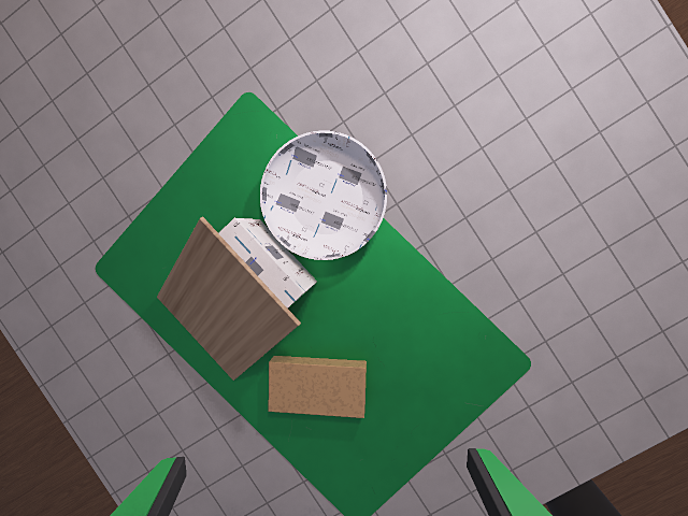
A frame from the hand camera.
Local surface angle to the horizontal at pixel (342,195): 0°
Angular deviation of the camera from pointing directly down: 7°
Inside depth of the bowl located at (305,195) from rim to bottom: 1.0 inches
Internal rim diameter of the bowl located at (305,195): 5.0 inches
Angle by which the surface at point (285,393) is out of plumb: 90°
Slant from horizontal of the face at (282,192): 33°
